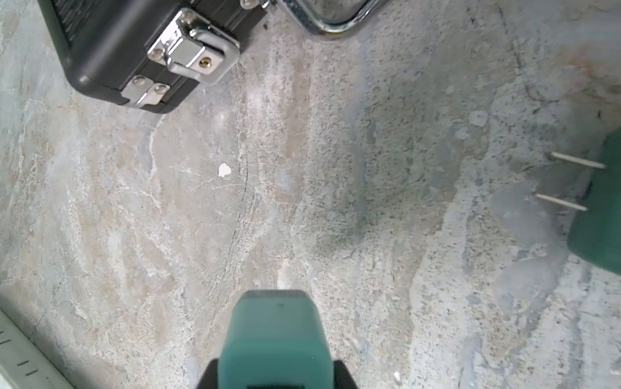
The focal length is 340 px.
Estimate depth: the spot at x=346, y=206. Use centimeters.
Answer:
16.1 cm
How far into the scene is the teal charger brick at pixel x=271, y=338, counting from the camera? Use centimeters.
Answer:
7.5 cm
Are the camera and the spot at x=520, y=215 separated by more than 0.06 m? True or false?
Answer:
true
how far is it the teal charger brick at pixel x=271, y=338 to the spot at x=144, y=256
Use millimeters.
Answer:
166 mm
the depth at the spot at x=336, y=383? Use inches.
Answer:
3.3 in
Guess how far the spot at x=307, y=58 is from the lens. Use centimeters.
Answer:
16.8 cm
